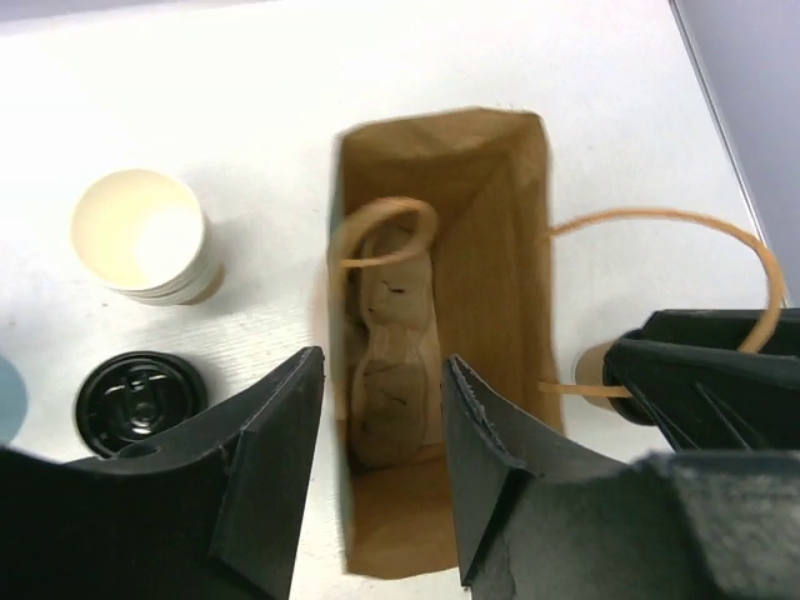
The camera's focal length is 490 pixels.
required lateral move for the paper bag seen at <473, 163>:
right
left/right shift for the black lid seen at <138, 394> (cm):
left: 21
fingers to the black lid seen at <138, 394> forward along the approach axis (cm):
11
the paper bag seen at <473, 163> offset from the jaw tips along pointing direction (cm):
18
